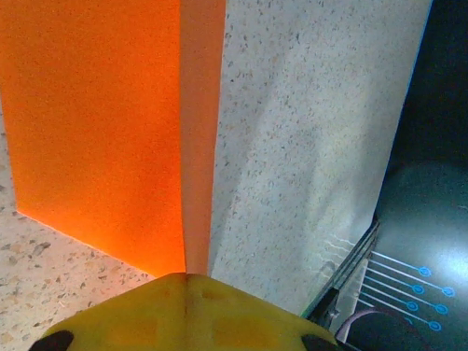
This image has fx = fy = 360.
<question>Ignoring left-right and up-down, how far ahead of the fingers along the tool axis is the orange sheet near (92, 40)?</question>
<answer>Roughly 1.3 cm.</answer>
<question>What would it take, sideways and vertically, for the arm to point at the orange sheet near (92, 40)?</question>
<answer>2.0 cm left, 6.0 cm up.</answer>
